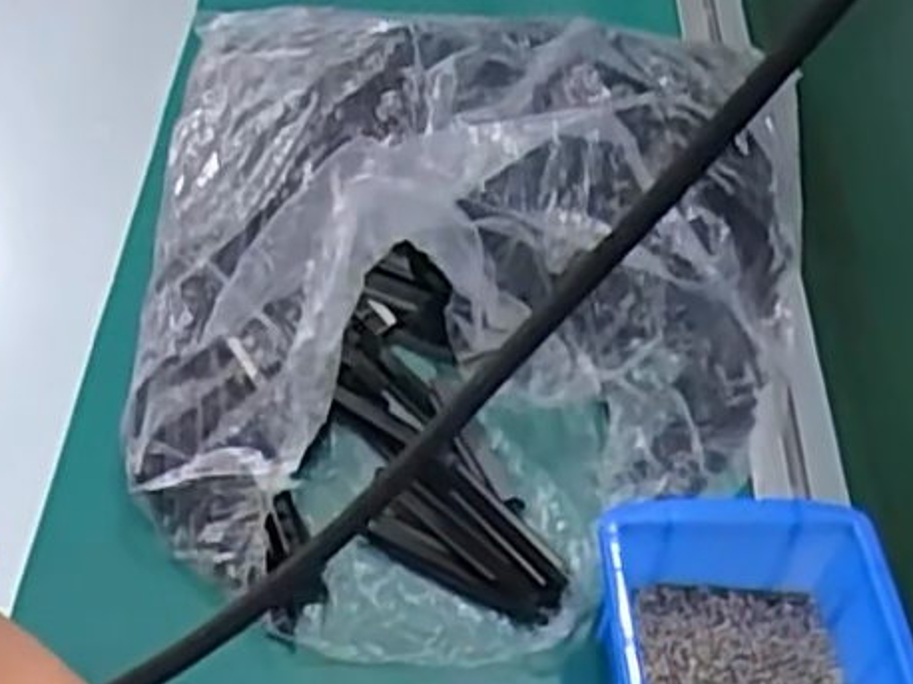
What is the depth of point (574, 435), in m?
0.49
